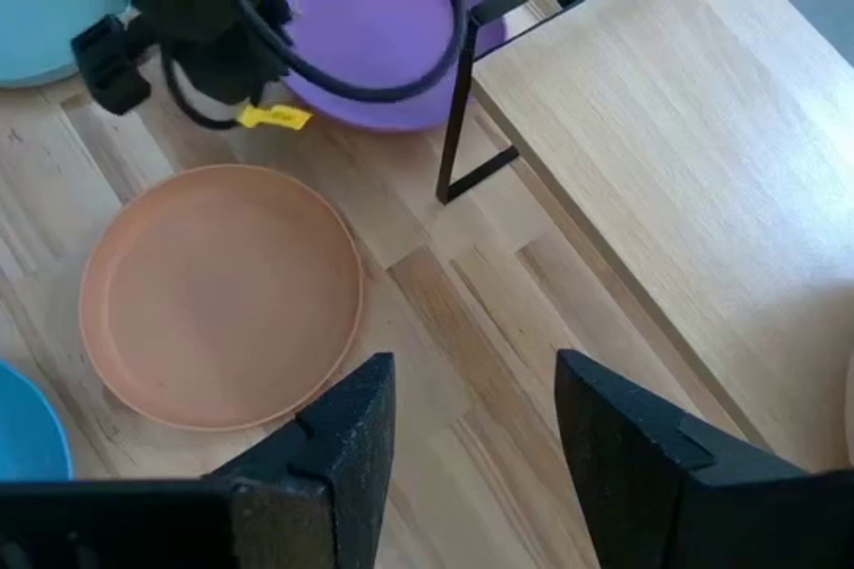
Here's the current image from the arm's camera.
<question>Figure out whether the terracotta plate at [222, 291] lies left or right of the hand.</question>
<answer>left</answer>
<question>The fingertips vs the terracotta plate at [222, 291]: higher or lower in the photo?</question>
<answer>lower</answer>
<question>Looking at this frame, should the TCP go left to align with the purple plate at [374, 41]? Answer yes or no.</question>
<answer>yes</answer>
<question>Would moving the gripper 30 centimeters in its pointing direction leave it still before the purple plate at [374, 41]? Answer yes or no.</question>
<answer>yes</answer>
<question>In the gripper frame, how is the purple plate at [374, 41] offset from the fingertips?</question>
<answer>left by 0.058 meters / up by 0.096 meters / forward by 0.375 meters</answer>
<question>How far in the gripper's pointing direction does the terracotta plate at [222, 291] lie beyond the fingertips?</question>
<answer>0.246 meters</answer>
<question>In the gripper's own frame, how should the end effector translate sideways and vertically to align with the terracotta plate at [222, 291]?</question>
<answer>left by 0.160 meters / down by 0.077 meters</answer>
